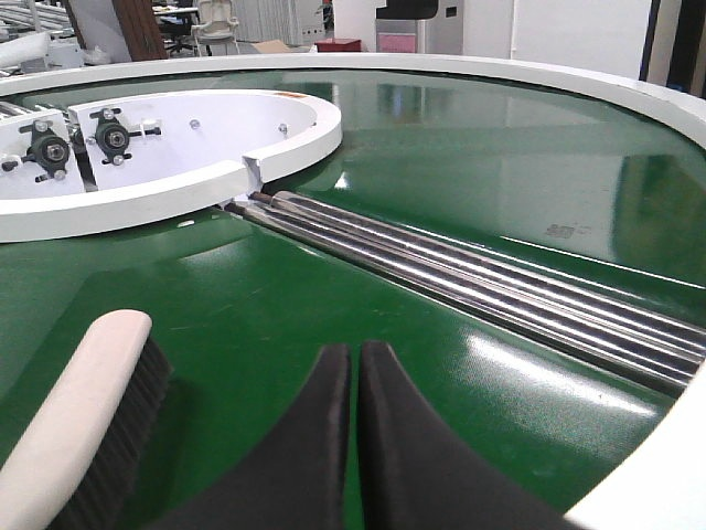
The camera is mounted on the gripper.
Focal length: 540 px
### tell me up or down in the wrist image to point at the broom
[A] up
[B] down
B

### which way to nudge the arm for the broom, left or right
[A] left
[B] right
A

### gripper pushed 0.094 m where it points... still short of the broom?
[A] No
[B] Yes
B

